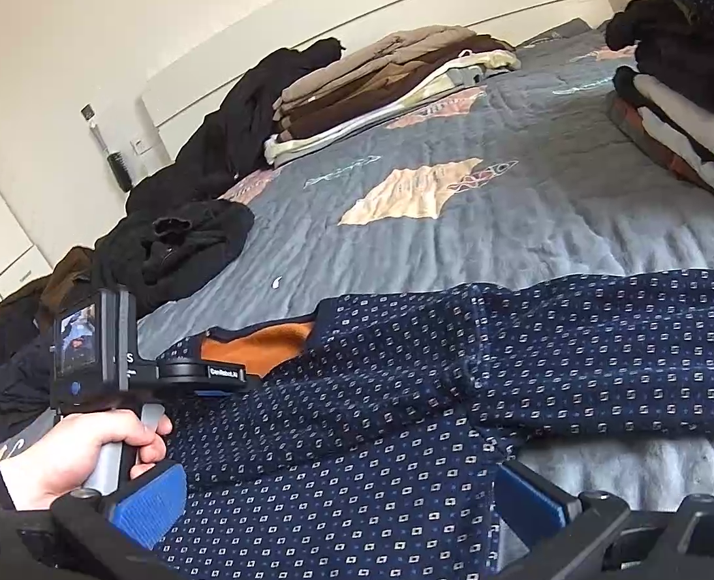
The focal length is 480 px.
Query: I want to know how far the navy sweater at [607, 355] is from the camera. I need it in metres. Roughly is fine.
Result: Approximately 0.26 metres.
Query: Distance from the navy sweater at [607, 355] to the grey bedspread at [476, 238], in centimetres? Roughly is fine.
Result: Approximately 25 centimetres.
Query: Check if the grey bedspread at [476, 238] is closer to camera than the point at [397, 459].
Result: No
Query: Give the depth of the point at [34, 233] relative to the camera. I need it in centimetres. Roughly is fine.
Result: 221 centimetres, roughly.
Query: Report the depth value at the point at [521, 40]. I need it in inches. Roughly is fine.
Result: Roughly 55 inches from the viewpoint.
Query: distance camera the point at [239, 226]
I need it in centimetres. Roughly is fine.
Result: Depth: 80 centimetres.
